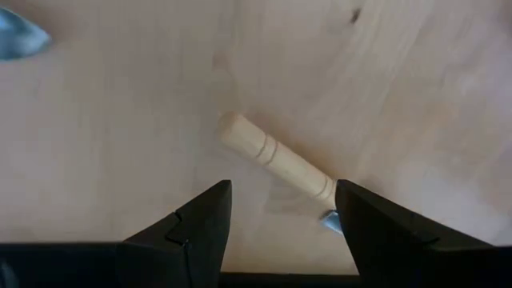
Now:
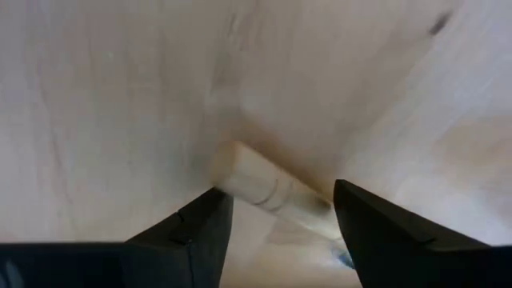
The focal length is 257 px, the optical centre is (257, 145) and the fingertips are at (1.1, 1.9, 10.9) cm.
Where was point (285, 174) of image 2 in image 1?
[271, 139]
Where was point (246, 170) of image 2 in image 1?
[242, 133]
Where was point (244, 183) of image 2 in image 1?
[241, 142]
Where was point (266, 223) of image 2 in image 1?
[263, 187]
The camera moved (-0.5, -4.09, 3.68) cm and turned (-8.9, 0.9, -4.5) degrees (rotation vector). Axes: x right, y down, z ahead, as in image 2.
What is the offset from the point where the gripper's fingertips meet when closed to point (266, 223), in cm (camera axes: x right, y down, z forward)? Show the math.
Match in image 1: (263, 187)
Lens distortion: small
With the camera's turn undone = (263, 187) rotated by (8.9, -0.9, 4.5) degrees = (257, 147)
Disparity in y = 147 - 223 = -76 px
Pixels from centre = 147 - 145 = 2 px
Depth = (focal length * move down - pixels from centre * move ahead) / disparity = (257 * (-4.09) - 2 * 3.68) / (-76) = (-1051.13 - 7.36) / (-76) = -1058.49 / (-76) = 13.9 cm
Right of the camera = (x - centre x) * depth / focal length = (266 - 257) * 13.9 / 257 = 0.5 cm
Down from the camera = (y - centre y) * depth / focal length = (223 - 145) * 13.9 / 257 = 4.2 cm
Offset = (right, down, depth) - fingertips = (0.5, 4.2, 13.9) - (1.1, 1.9, 10.9) = (-0.6, 2.3, 3.0) cm
Between the fingers? no
